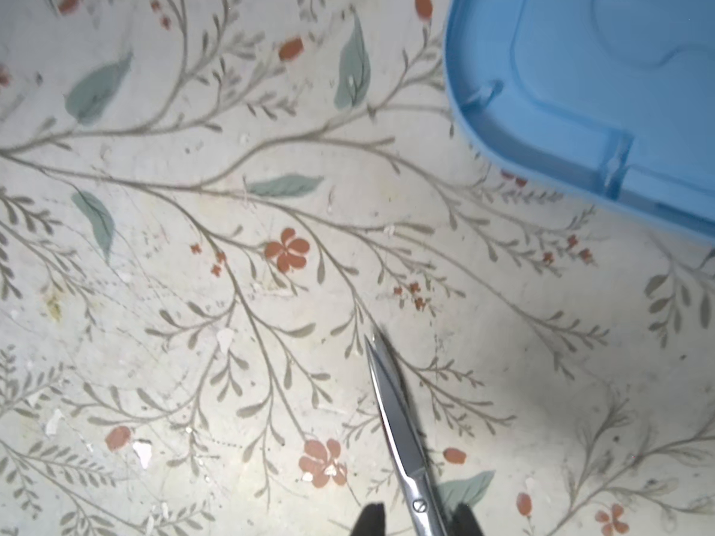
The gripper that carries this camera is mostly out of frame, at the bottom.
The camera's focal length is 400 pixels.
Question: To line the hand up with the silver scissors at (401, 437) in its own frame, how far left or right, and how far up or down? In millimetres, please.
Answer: Left 4 mm, down 24 mm.

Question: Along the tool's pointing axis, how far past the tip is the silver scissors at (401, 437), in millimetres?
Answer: ~51 mm.

